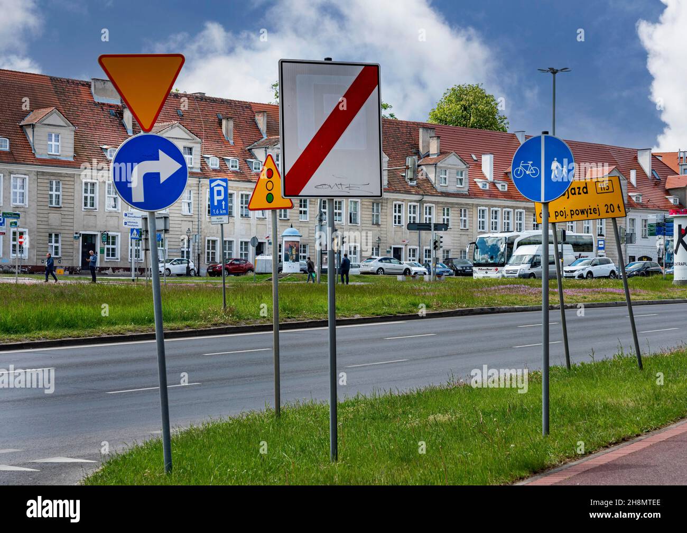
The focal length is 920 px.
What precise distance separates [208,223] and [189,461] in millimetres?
63031

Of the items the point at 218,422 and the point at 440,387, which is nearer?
the point at 218,422

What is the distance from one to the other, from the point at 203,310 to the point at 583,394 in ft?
48.9

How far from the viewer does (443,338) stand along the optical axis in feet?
67.0

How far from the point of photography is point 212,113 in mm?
73375

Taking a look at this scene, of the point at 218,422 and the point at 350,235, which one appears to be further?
the point at 350,235

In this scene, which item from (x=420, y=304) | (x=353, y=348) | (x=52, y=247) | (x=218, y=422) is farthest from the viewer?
(x=52, y=247)

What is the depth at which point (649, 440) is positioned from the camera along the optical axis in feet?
25.0

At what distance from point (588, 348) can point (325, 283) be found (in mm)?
23508

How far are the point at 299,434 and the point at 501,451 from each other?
1.92 metres

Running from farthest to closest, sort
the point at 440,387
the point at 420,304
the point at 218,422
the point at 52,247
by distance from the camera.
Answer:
the point at 52,247
the point at 420,304
the point at 440,387
the point at 218,422

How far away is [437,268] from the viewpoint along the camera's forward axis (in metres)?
71.1

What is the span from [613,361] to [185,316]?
1262cm

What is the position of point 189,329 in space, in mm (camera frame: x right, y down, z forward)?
(-3617, 1488, 21641)

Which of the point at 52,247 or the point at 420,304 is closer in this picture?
the point at 420,304

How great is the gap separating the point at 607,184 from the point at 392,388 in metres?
3.97

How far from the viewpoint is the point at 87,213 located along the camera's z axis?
64188 millimetres

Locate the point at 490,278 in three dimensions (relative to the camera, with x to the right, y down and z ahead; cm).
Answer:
(909, 74, 5694)

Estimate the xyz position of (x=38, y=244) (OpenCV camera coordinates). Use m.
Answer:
(-20.44, -1.47, 61.50)

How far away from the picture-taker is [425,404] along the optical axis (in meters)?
9.87

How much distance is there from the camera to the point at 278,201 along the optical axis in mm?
9820

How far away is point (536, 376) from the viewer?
12.3 m

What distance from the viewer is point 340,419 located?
9164 millimetres
